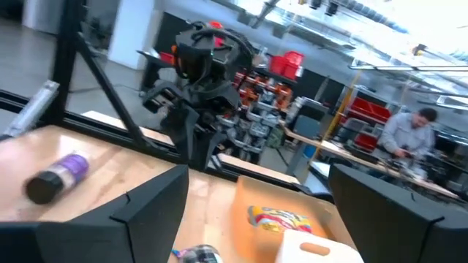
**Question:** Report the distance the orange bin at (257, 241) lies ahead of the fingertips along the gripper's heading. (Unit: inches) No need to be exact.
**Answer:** 8

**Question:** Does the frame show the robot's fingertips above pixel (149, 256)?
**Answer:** yes

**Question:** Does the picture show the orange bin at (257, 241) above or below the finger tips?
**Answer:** below

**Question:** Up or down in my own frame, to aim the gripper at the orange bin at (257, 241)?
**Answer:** down

